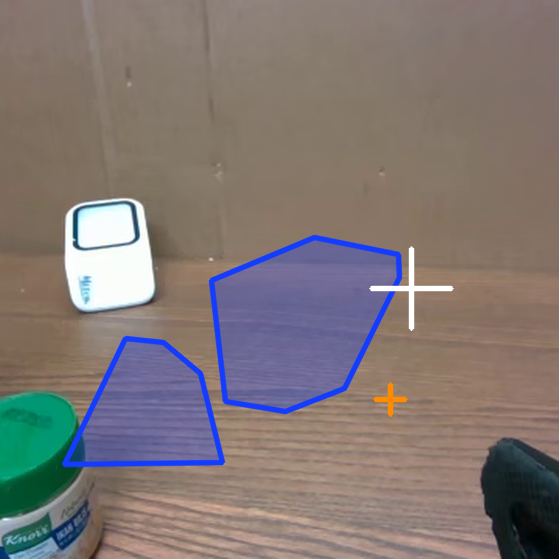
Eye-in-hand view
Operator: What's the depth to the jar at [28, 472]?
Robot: 233mm
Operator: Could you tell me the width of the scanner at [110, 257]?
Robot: 92mm
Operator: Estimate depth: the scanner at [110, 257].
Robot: 533mm
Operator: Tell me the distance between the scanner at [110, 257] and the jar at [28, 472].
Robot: 323mm
